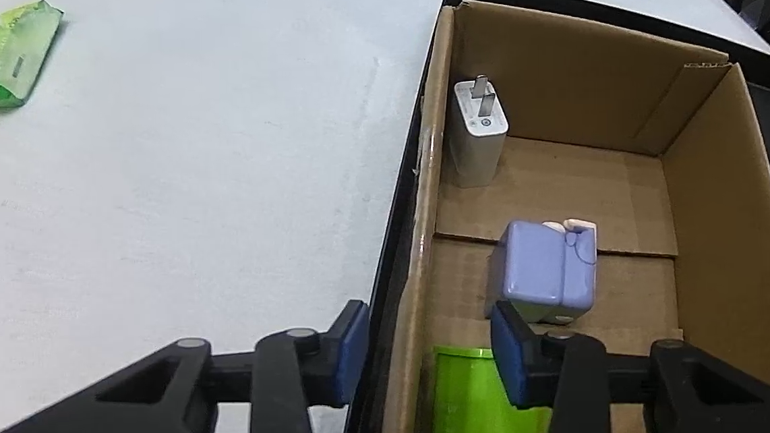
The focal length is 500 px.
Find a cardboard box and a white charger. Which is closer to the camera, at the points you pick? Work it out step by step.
Cardboard box: pixel (632, 133), depth: about 27.2 cm
White charger: pixel (479, 124), depth: about 23.8 cm
Depths: 23.8 < 27.2
Closer: white charger
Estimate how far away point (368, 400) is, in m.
0.214
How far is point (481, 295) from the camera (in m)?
0.247
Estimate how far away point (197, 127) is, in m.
0.291
